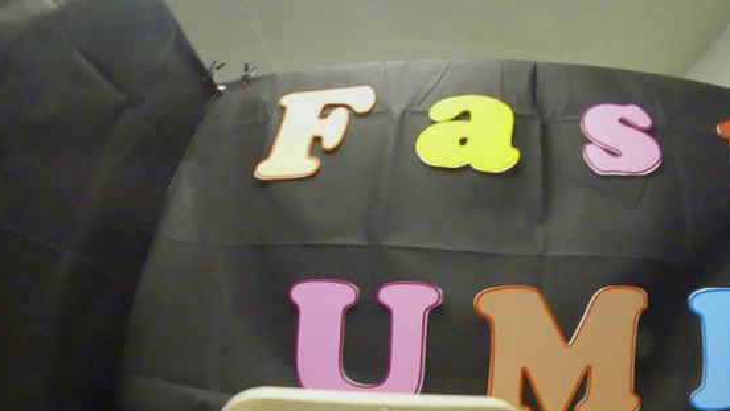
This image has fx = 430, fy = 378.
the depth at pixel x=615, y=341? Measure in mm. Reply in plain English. Depth: 585 millimeters.
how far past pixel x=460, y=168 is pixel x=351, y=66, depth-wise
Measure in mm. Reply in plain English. The gap is 281 millimeters.
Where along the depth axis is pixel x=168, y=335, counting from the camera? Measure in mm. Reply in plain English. Looks like 811 millimeters.
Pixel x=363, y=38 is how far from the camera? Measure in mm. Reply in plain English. 2376 millimeters from the camera.
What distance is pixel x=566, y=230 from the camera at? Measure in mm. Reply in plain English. Roughly 719 millimeters from the viewpoint.
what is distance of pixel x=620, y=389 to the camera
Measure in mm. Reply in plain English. The camera is 545 millimeters from pixel x=620, y=389.
